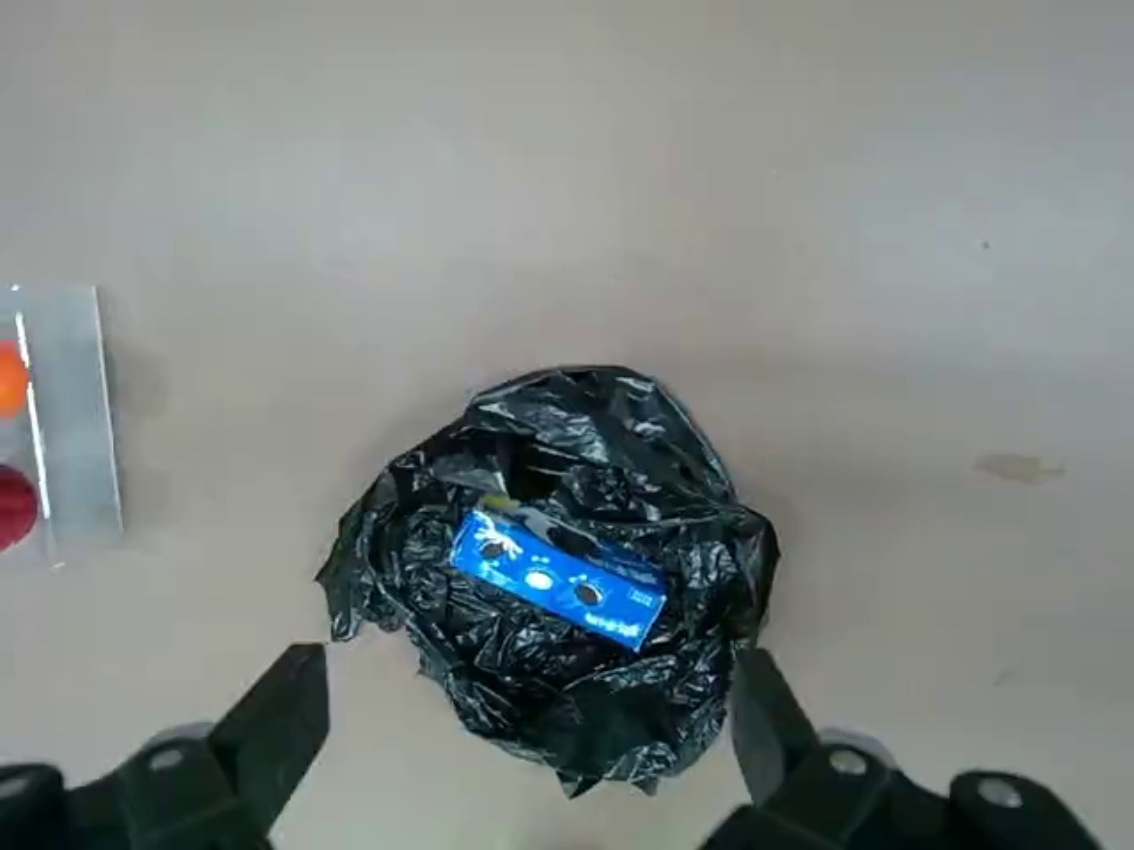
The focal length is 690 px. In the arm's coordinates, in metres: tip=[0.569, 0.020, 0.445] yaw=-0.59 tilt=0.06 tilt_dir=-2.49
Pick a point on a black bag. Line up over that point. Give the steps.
Black bag: pixel (589, 443)
Spot straight below the gripper: (576, 412)
Error right in the image ≈ 0.009 m
Error up in the image ≈ -0.022 m
Image right, in the arm's axes = (cos(yaw), sin(yaw)) = (cos(-0.59), sin(-0.59)) = (0.831, -0.556)
Image up, in the arm's axes = (-sin(yaw), cos(yaw)) = (0.556, 0.831)
Move = error right × image right + error up × image up = 0.009 × (0.831, -0.556) + (-0.022) × (0.556, 0.831) = (-0.005, -0.023) m
Target = tip + move = (0.569, 0.020) + (-0.005, -0.023) = (0.564, -0.003) m
Distance to move = √((-0.005)² + (-0.023)²) = 0.024 m
Already lined up (within 0.02 m)? 0.024 ≥ 0.02, so no
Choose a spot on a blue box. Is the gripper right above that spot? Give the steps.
Blue box: pixel (599, 588)
Spot straight below the gripper: (576, 412)
Error right in the image ≈ 0.017 m
Error up in the image ≈ -0.153 m
Image right, in the arm's axes = (cos(yaw), sin(yaw)) = (cos(-0.59), sin(-0.59)) = (0.831, -0.556)
Image up, in the arm's axes = (-sin(yaw), cos(yaw)) = (0.556, 0.831)
Move = error right × image right + error up × image up = 0.017 × (0.831, -0.556) + (-0.153) × (0.556, 0.831) = (-0.071, -0.137) m
Target = tip + move = (0.569, 0.020) + (-0.071, -0.137) = (0.498, -0.117) m
Distance to move = √((-0.071)² + (-0.137)²) = 0.154 m
Lined up (within 0.02 m)? 0.154 ≥ 0.02, so no
